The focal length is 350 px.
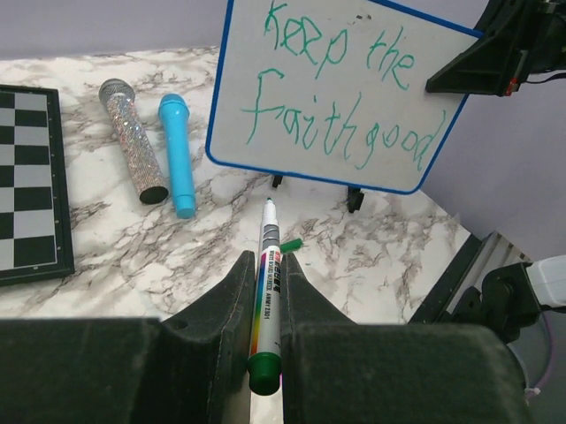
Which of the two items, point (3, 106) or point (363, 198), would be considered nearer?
point (3, 106)

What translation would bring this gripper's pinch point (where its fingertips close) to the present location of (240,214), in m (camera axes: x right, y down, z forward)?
(-0.060, -0.022, 0.367)

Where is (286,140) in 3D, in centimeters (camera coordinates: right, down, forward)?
(0.1, -8.9, 40.8)

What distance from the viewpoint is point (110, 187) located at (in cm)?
46.0

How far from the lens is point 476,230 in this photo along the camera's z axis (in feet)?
2.502

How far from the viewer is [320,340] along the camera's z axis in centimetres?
3.5

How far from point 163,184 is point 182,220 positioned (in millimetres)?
55

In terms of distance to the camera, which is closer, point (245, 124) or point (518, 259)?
point (245, 124)

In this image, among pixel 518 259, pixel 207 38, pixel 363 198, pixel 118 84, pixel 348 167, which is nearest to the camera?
pixel 348 167

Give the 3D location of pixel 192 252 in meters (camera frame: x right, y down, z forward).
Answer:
(-0.120, 0.046, 0.446)

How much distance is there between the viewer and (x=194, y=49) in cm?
76.8

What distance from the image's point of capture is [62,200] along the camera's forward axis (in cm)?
40.0

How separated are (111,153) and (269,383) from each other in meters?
0.495

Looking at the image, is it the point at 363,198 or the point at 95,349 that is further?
the point at 363,198

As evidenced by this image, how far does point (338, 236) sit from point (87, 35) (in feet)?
1.842

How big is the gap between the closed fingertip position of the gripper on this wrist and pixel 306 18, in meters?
0.285

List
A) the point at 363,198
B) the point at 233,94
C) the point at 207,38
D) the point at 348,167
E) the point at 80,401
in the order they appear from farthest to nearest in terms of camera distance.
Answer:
the point at 207,38, the point at 363,198, the point at 348,167, the point at 233,94, the point at 80,401

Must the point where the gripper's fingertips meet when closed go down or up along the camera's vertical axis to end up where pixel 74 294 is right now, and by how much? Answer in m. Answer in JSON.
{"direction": "down", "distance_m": 0.064}

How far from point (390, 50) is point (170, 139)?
327 mm

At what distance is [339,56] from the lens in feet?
1.194

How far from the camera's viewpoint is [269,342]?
100 millimetres

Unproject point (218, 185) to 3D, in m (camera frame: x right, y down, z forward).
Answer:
(-0.103, -0.048, 0.537)

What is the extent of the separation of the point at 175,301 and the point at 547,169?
67.3 centimetres

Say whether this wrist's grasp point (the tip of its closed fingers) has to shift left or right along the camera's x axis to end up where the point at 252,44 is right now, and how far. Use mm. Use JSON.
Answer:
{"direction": "left", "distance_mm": 26}

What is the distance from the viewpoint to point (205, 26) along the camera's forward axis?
76.7 cm

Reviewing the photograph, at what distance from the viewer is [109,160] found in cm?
48.8

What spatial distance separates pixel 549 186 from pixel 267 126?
56.7 centimetres
